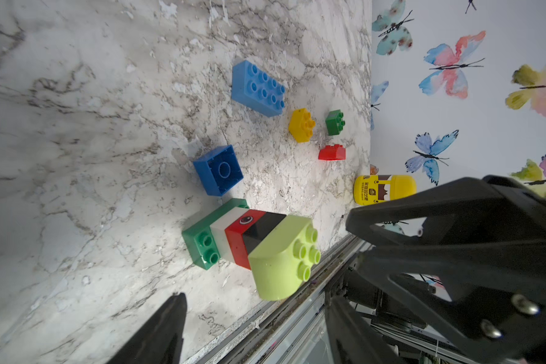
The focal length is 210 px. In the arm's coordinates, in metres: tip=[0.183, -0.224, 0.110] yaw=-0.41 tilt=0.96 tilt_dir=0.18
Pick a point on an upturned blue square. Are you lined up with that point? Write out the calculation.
Upturned blue square: pixel (218, 170)
Spot straight below the gripper: (155, 257)
Error right in the picture ≈ 0.042 m
Error up in the picture ≈ 0.064 m
Picture right, in the arm's axes = (cos(yaw), sin(yaw)) = (cos(-0.41), sin(-0.41)) = (0.917, -0.399)
Picture up, in the arm's axes = (-sin(yaw), cos(yaw)) = (0.399, 0.917)
Move = error right · picture right + error up · picture up = 0.042 · (0.917, -0.399) + 0.064 · (0.399, 0.917) = (0.064, 0.042) m
Goal = tip + move = (0.183, -0.224) + (0.064, 0.042) = (0.247, -0.182) m
Distance to move = √(0.064² + 0.042²) = 0.077 m
Lined up (within 0.02 m)? 0.077 ≥ 0.02, so no
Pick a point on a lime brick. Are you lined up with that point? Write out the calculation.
Lime brick: pixel (279, 258)
Spot straight below the gripper: (155, 257)
Error right in the picture ≈ 0.025 m
Error up in the picture ≈ 0.013 m
Picture right, in the arm's axes = (cos(yaw), sin(yaw)) = (cos(-0.41), sin(-0.41)) = (0.917, -0.399)
Picture up, in the arm's axes = (-sin(yaw), cos(yaw)) = (0.399, 0.917)
Move = error right · picture right + error up · picture up = 0.025 · (0.917, -0.399) + 0.013 · (0.399, 0.917) = (0.028, 0.002) m
Goal = tip + move = (0.183, -0.224) + (0.028, 0.002) = (0.211, -0.222) m
Distance to move = √(0.028² + 0.002²) = 0.028 m
Lined up (within 0.02 m)? 0.028 ≥ 0.02, so no
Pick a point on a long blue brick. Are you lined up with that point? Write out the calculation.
Long blue brick: pixel (258, 88)
Spot straight below the gripper: (155, 257)
Error right in the picture ≈ 0.094 m
Error up in the picture ≈ 0.148 m
Picture right, in the arm's axes = (cos(yaw), sin(yaw)) = (cos(-0.41), sin(-0.41)) = (0.917, -0.399)
Picture up, in the arm's axes = (-sin(yaw), cos(yaw)) = (0.399, 0.917)
Move = error right · picture right + error up · picture up = 0.094 · (0.917, -0.399) + 0.148 · (0.399, 0.917) = (0.145, 0.098) m
Goal = tip + move = (0.183, -0.224) + (0.145, 0.098) = (0.328, -0.126) m
Distance to move = √(0.145² + 0.098²) = 0.175 m
Lined up (within 0.02 m)? 0.175 ≥ 0.02, so no
